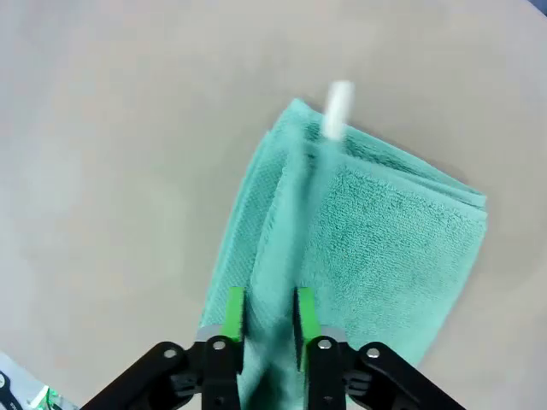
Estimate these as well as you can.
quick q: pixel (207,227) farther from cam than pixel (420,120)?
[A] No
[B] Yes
B
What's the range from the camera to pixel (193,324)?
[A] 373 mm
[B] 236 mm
B
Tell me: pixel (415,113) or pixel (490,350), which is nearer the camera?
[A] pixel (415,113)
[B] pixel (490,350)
A
